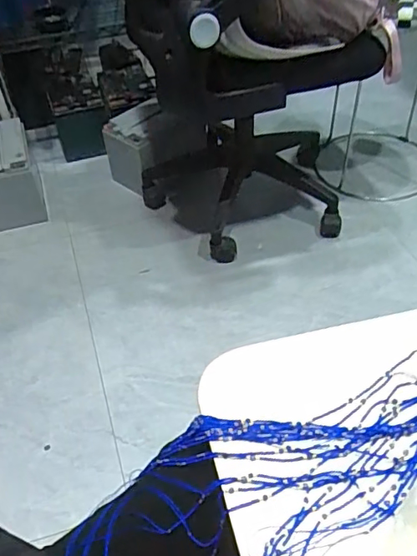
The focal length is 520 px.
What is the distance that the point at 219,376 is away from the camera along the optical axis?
45.0cm

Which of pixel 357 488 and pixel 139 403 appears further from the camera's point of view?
pixel 139 403

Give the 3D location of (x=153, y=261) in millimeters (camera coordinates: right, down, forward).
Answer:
(-137, -37, 1294)

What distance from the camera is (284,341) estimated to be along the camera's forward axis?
1.519ft

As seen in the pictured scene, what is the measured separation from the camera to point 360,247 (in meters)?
1.29

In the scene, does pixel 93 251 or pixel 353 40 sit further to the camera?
pixel 93 251

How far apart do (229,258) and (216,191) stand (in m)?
0.19

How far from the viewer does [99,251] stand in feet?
4.35

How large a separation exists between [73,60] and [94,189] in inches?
17.86

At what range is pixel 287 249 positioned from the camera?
4.296 feet

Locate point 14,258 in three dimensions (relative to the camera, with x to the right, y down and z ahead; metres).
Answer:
(-0.498, -0.046, 1.348)

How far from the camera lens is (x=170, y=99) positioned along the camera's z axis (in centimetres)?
113.4

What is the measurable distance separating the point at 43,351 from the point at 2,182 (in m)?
0.48

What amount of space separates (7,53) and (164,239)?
0.75m

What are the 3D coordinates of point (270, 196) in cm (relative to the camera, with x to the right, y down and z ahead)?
(16.4, -21.0, 140.2)

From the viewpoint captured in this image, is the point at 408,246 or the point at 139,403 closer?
the point at 139,403

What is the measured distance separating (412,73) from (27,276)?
1233 millimetres

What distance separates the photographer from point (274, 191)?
55.15 inches

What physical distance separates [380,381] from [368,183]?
1.15 meters

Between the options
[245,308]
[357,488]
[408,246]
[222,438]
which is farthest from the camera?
[408,246]

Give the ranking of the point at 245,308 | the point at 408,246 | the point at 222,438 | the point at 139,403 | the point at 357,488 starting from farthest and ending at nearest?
the point at 408,246, the point at 245,308, the point at 139,403, the point at 222,438, the point at 357,488

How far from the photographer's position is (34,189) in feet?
4.52

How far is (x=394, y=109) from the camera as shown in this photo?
5.501 ft
